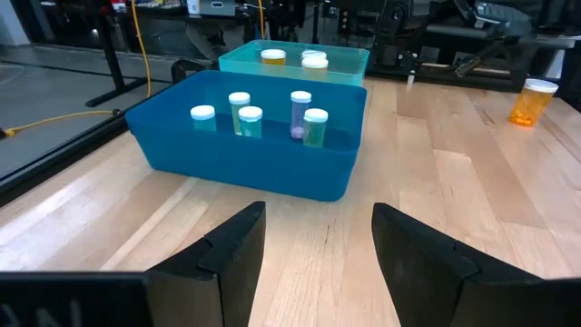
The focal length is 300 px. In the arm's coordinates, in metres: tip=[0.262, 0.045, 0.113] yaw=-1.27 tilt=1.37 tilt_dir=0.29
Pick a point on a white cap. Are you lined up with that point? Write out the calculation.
White cap: pixel (202, 113)
Where the gripper would land, going straight down: below the picture
Error right in the picture ≈ -0.112 m
Error up in the picture ≈ 0.237 m
Picture right, in the arm's axes = (cos(yaw), sin(yaw)) = (cos(-1.27), sin(-1.27)) = (0.296, -0.955)
Picture up, in the arm's axes = (-sin(yaw), cos(yaw)) = (0.955, 0.296)
Move = error right × picture right + error up × picture up = -0.112 × (0.296, -0.955) + 0.237 × (0.955, 0.296) = (0.193, 0.177) m
New position = tip + move = (0.262, 0.045) + (0.193, 0.177) = (0.455, 0.222) m
Distance to move = √(0.193² + 0.177²) = 0.262 m
Lined up (within 0.02 m)? 0.262 ≥ 0.02, so no
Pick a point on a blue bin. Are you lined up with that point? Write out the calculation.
Blue bin: pixel (270, 163)
Where the gripper would land, going straight down: below the picture
Error right in the picture ≈ -0.029 m
Error up in the picture ≈ 0.173 m
Picture right, in the arm's axes = (cos(yaw), sin(yaw)) = (cos(-1.27), sin(-1.27)) = (0.296, -0.955)
Picture up, in the arm's axes = (-sin(yaw), cos(yaw)) = (0.955, 0.296)
Move = error right × picture right + error up × picture up = -0.029 × (0.296, -0.955) + 0.173 × (0.955, 0.296) = (0.157, 0.079) m
New position = tip + move = (0.262, 0.045) + (0.157, 0.079) = (0.419, 0.124) m
Distance to move = √(0.157² + 0.079²) = 0.176 m
Lined up (within 0.02 m)? 0.176 ≥ 0.02, so no
